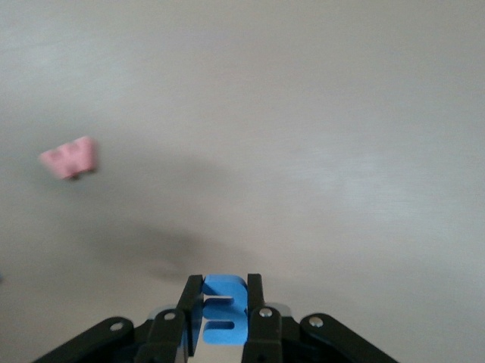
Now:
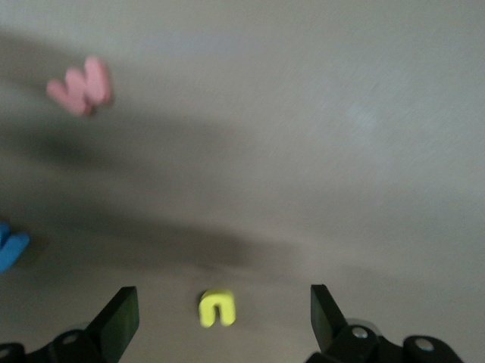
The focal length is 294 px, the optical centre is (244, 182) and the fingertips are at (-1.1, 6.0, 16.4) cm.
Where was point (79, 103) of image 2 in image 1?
[65, 172]
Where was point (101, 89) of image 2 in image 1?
[86, 162]
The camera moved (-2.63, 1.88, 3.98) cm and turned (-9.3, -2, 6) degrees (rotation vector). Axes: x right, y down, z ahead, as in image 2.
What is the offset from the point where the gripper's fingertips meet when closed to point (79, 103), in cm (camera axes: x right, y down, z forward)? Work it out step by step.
Match in image 1: (65, 172)
Lens distortion: small
With the camera's turn undone = (65, 172) rotated by (9.3, 2, -6) degrees = (74, 143)
Parallax in y = 143 - 103 = 40 px
Pixels from centre = 143 - 182 = -39 px
Depth = (focal length * move down - pixels from centre * move ahead) / parallax = (294 * 1.88 - (-39) * 3.98) / 40 = (552.72 - (-155.22)) / 40 = 707.94 / 40 = 17.7 cm
Right of the camera = (x - centre x) * depth / focal length = (79 - 244) * 17.7 / 294 = -9.9 cm
Down from the camera = (y - centre y) * depth / focal length = (103 - 182) * 17.7 / 294 = -4.8 cm
Offset = (right, down, depth) - fingertips = (-9.9, -4.8, 17.7) - (-1.1, 6.0, 16.4) = (-8.8, -10.8, 1.3) cm
Between the fingers? no
